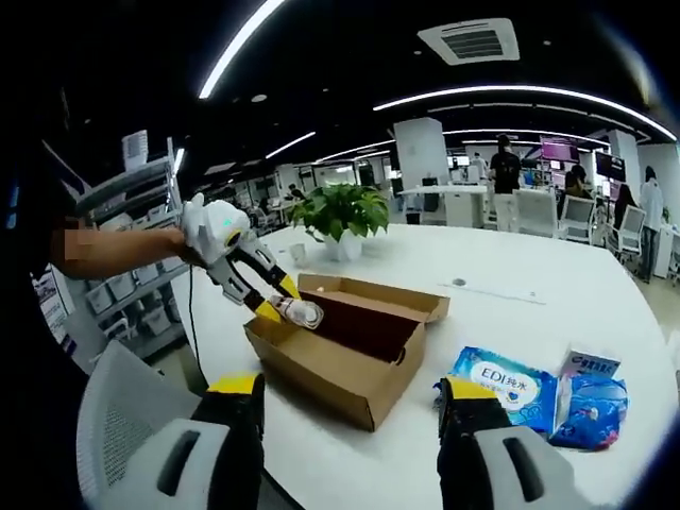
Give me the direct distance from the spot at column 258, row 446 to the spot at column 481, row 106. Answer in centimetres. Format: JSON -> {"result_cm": 613.2}
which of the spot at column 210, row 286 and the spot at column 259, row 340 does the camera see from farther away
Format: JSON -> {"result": "spot at column 210, row 286"}
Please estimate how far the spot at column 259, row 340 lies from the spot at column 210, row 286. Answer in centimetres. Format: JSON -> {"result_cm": 74.4}
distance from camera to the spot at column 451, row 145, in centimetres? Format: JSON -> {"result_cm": 527.0}
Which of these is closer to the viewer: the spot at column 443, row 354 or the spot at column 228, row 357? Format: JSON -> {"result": "spot at column 443, row 354"}
